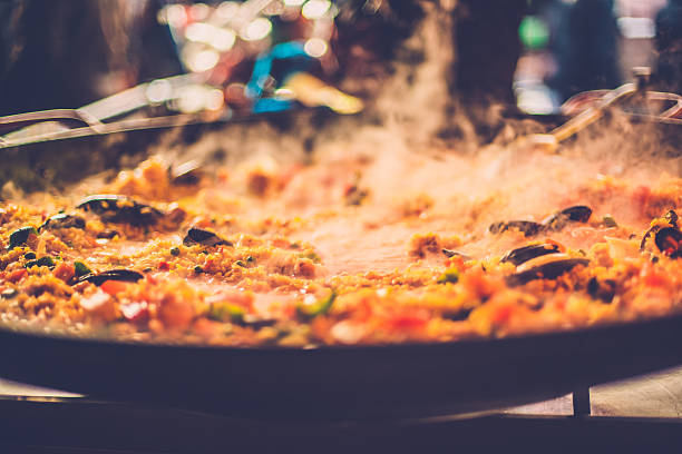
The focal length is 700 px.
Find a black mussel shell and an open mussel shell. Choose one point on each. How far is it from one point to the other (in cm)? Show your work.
Black mussel shell: pixel (546, 270), depth: about 43.2 cm
Open mussel shell: pixel (120, 209), depth: about 61.0 cm
Gap in the image plane: about 32.1 cm
Depth gap = 61.0 - 43.2 = 17.8 cm
Total distance = sqrt(gap in the image plane^2 + depth gap^2) = sqrt(32.1^2 + 17.8^2) = 36.7 cm
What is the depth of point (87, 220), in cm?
59.8
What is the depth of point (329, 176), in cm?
82.3
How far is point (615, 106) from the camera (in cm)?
72.1
